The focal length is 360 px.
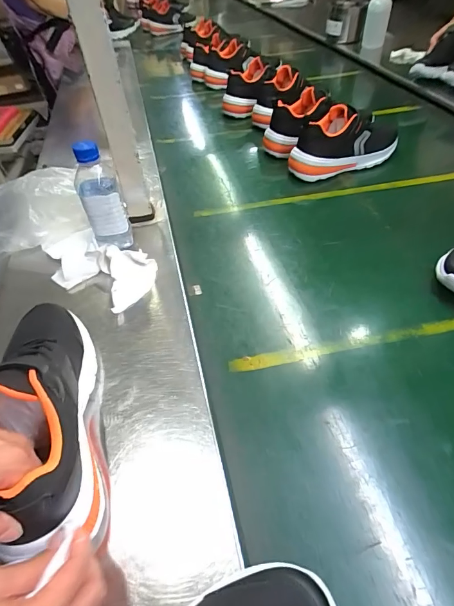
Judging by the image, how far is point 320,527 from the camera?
0.33 m

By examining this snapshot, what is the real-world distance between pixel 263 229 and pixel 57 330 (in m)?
0.38

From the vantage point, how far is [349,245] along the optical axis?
1.959ft

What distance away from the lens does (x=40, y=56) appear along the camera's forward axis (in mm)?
1480

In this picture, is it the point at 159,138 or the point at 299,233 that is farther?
the point at 159,138

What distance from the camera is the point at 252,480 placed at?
37.1 centimetres

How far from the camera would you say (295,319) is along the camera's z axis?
0.50 meters

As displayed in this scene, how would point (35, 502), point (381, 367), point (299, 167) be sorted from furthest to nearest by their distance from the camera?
point (299, 167) > point (381, 367) > point (35, 502)

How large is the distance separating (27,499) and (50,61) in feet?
5.66

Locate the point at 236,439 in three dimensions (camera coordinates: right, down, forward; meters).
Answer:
(0.010, 0.151, 0.402)

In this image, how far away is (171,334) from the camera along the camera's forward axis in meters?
0.47

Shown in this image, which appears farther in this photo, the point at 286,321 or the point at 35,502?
the point at 286,321

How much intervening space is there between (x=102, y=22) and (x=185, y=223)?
1.008ft

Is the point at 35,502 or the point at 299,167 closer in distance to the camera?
the point at 35,502

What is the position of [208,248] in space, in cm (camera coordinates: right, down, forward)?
(-3.1, -9.2, 61.3)

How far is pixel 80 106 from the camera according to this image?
3.514 ft

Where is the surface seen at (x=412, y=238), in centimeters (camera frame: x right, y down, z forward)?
(29.7, -10.4, 58.1)

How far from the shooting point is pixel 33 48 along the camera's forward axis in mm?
1443

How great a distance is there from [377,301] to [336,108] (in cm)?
42.9

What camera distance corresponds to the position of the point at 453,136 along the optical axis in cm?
95.4

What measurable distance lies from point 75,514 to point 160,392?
0.15m

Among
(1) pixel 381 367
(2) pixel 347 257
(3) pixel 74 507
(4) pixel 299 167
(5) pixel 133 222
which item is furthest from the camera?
(4) pixel 299 167

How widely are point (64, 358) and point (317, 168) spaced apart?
1.917ft
